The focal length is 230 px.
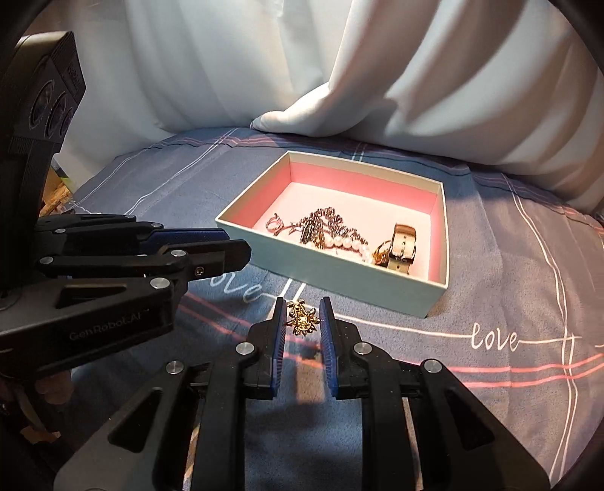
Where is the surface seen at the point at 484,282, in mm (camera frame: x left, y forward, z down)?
(-180, 175, 37)

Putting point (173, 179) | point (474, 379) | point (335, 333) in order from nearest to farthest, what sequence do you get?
point (335, 333), point (474, 379), point (173, 179)

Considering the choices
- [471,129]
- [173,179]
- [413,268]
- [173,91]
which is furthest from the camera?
[173,91]

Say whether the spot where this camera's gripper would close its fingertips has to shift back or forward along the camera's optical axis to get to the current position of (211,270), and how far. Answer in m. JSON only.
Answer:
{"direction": "back", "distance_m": 0.022}

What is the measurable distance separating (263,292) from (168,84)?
0.55m

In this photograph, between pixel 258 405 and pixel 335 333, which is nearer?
pixel 335 333

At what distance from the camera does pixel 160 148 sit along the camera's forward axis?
521 mm

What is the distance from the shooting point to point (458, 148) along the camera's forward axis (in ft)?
0.97

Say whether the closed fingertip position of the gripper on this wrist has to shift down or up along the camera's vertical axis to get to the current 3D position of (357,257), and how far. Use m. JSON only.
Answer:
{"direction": "up", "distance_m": 0.024}

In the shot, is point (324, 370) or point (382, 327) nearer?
point (324, 370)

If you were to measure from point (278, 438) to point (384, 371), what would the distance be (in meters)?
0.10

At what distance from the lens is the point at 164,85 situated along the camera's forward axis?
396 millimetres

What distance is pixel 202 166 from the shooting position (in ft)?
1.30

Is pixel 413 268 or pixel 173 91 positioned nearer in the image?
pixel 413 268

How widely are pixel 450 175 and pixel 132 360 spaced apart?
0.48 m

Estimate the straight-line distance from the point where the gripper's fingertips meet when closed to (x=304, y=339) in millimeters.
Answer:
54

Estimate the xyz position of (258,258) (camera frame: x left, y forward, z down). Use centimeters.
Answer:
(3.9, 21.3, 1.3)

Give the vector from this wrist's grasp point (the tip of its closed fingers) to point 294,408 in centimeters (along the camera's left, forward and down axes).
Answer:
(0.6, 0.0, 7.4)

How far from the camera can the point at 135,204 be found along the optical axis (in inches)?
12.75

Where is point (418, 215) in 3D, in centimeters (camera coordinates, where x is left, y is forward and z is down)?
(-14.5, 26.2, -3.7)

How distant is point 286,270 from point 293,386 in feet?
0.33

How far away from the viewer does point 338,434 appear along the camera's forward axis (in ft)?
0.37

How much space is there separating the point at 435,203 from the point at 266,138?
0.35 meters

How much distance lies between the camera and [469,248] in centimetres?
20.8

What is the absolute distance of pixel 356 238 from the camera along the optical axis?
24.2 cm

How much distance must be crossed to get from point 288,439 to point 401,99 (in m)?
0.38

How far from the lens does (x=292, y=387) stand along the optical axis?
0.14m
